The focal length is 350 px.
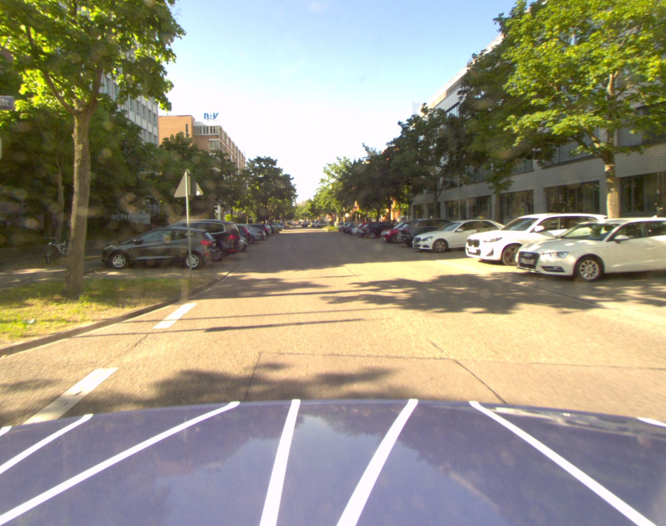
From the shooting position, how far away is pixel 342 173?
51.2 metres

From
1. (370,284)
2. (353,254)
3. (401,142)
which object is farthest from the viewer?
(401,142)

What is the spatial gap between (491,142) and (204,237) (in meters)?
14.5

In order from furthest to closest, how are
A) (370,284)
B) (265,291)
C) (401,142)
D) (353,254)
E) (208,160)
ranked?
(208,160) > (401,142) > (353,254) > (370,284) > (265,291)

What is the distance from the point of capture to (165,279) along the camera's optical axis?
1022 centimetres

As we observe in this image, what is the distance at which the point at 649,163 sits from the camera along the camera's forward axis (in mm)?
18893

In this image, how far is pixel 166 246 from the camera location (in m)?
11.4

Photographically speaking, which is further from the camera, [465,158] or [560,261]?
[465,158]

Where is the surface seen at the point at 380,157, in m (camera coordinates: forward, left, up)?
(42.47, -5.60, 13.11)

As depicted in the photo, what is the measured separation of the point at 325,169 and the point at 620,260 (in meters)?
52.6

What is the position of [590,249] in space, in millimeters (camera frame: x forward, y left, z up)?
(8701, -5846, 365)

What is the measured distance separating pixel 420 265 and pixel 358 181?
30.5m

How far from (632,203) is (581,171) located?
3781 millimetres

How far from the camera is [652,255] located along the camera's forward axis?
884cm

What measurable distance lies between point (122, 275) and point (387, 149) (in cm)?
3240

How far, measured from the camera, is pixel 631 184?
66.0ft

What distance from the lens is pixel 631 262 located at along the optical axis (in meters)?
8.79

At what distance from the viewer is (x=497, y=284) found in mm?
9190

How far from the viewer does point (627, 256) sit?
8.75m

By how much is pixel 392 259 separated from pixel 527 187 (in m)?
19.1

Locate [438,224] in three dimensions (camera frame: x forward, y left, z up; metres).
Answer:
(19.94, -5.69, 2.21)

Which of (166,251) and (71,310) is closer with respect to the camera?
(71,310)
